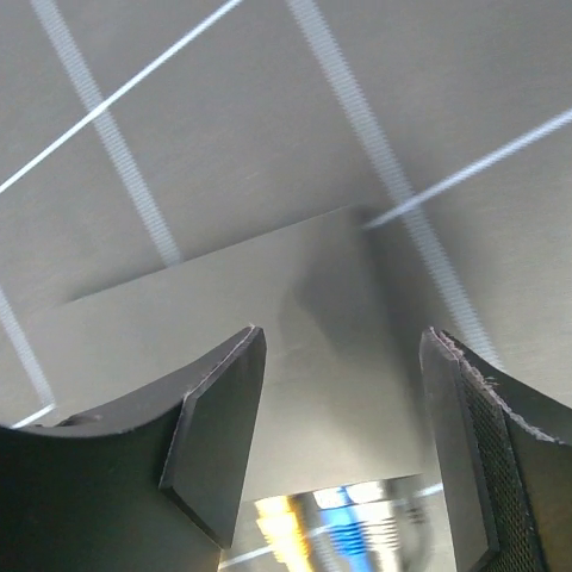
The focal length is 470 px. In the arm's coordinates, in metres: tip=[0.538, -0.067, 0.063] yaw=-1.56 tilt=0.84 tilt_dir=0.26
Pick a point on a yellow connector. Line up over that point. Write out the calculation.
Yellow connector: at (279, 521)
Spot straight below the gripper: (367, 325)
Gap right in the image ≈ -0.037 m
Gap up in the image ≈ -0.085 m
Image right, in the arm's axes = (cos(yaw), sin(yaw)) = (cos(-1.56), sin(-1.56)) = (0.011, -1.000)
Image up, in the arm's axes = (-sin(yaw), cos(yaw)) = (1.000, 0.011)
Move = gap right × image right + gap up × image up = -0.037 × (0.011, -1.000) + (-0.085) × (1.000, 0.011) = (-0.085, 0.036) m
Target = tip + move = (0.538, -0.067) + (-0.085, 0.036) = (0.453, -0.031) m
Length of the move = √((-0.085)² + 0.036²) = 0.092 m
Lined up to begin with (within 0.02 m)? 0.092 ≥ 0.02, so no
